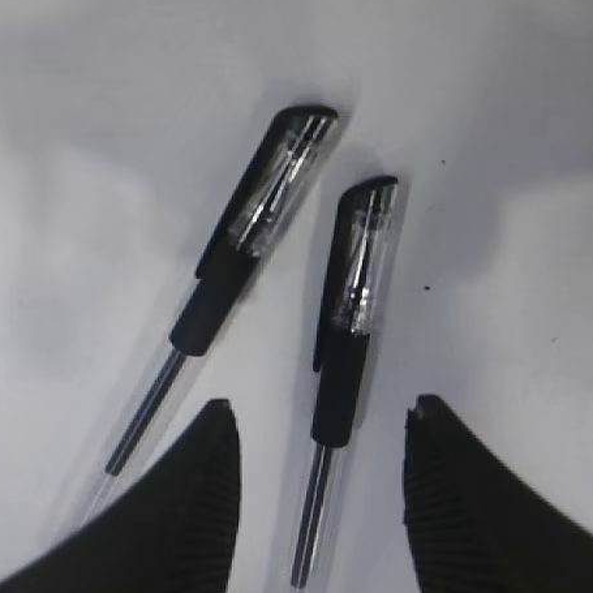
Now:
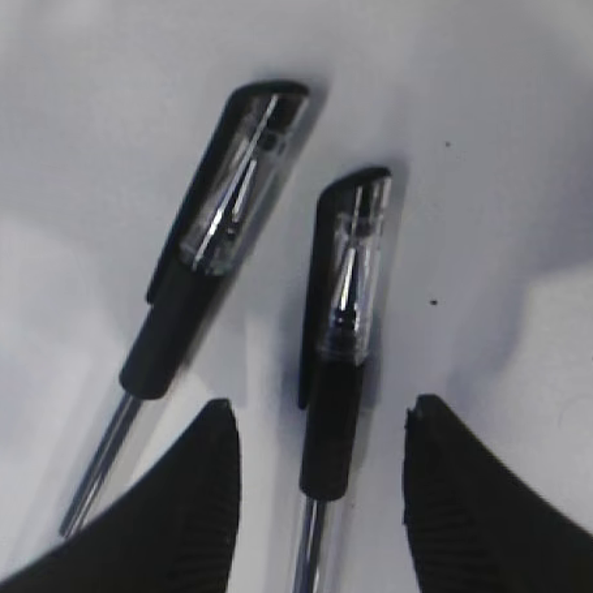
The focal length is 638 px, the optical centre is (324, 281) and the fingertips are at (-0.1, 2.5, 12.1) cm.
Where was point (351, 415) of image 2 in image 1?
[356, 376]
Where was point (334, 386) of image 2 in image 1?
[343, 354]
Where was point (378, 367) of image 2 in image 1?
[381, 337]
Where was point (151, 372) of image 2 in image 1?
[196, 333]
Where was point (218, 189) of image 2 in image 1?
[261, 187]
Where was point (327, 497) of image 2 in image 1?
[334, 444]
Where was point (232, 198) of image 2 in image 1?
[272, 194]
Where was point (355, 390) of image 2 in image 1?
[360, 355]
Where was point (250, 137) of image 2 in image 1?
[290, 147]
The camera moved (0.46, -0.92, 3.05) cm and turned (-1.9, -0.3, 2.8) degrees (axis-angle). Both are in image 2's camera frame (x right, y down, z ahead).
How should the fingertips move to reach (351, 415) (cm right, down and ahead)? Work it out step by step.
In image 1: (356, 376)
Lens distortion: small
With the camera's turn undone = (356, 376) rotated by (1.9, 0.3, -2.8) degrees = (363, 353)
Shift in y = 353 - 415 = -62 px
Pixels from centre = 353 - 281 = 72 px
Depth = (focal length × move down - pixels from centre × move ahead) / shift = (638 × (-0.92) - 72 × 3.05) / (-62) = (-586.96 - 219.6) / (-62) = -806.56 / (-62) = 13.0 cm
Right of the camera = (x - centre x) × depth / focal length = (351 - 324) × 13.0 / 638 = 0.6 cm
Down from the camera = (y - centre y) × depth / focal length = (415 - 281) × 13.0 / 638 = 2.7 cm
From the fingertips = (right, down, depth) - fingertips = (0.6, 2.7, 13.0) - (-0.1, 2.5, 12.1) = (0.7, 0.2, 0.9) cm
If I closed now, would that point be between the fingertips? maybe
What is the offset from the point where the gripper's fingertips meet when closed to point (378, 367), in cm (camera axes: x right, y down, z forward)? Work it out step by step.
In image 1: (381, 337)
Lens distortion: small
With the camera's turn undone = (381, 337) rotated by (1.9, 0.3, -2.8) degrees = (386, 313)
Shift in y = 313 - 367 = -54 px
Pixels from centre = 313 - 281 = 32 px
Depth = (focal length × move down - pixels from centre × move ahead) / shift = (638 × (-0.92) - 32 × 3.05) / (-54) = (-586.96 - 97.6) / (-54) = -684.56 / (-54) = 12.7 cm
Right of the camera = (x - centre x) × depth / focal length = (378 - 324) × 12.7 / 638 = 1.1 cm
Down from the camera = (y - centre y) × depth / focal length = (367 - 281) × 12.7 / 638 = 1.7 cm
From the fingertips = (right, down, depth) - fingertips = (1.1, 1.7, 12.7) - (-0.1, 2.5, 12.1) = (1.2, -0.8, 0.6) cm
If I closed now, would that point be between the fingertips? maybe
